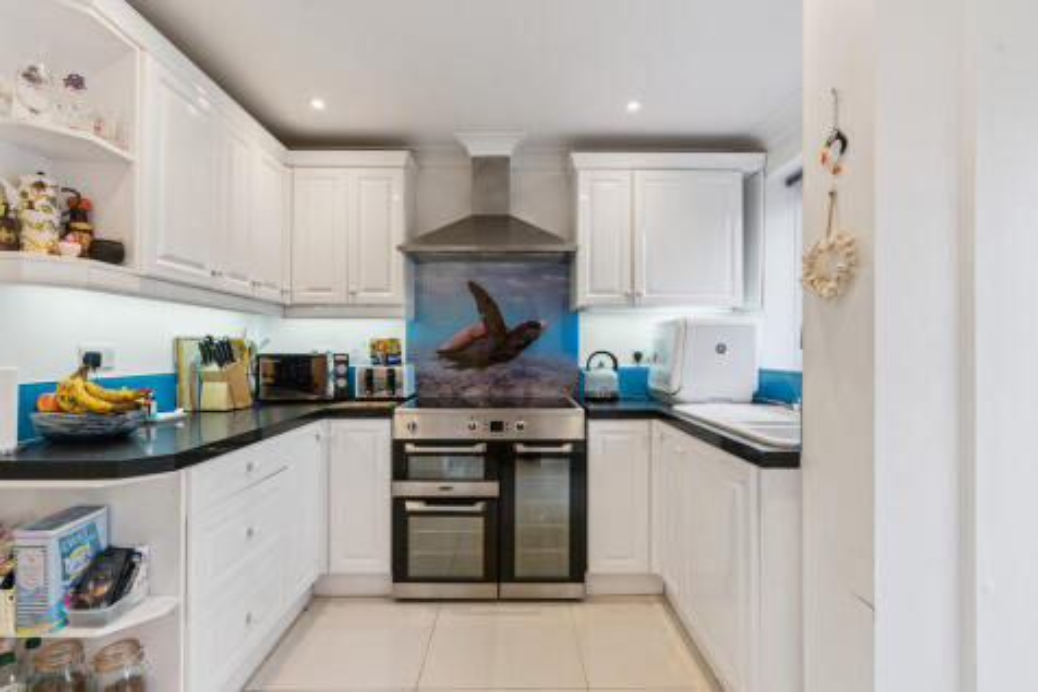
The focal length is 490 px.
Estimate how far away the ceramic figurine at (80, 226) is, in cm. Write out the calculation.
Opposite edges: (79, 191), (79, 255)
Physical size ≈ 19.2 cm
Size in the image = 255 - 191 = 64 px
Distance from the camera = focal length * physical size / size in the image = 490 * 19.2 / 64 = 147.0 cm
